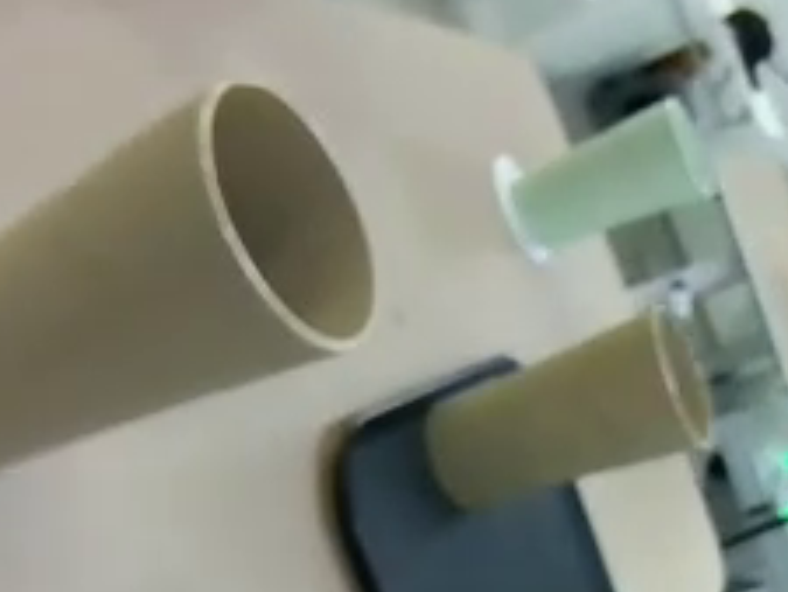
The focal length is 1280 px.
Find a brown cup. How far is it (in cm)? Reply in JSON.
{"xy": [201, 264], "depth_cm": 32.7}
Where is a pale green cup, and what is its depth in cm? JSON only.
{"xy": [646, 166], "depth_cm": 99.3}
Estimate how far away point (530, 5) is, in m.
4.058
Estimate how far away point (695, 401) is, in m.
0.749
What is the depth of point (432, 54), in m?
1.015
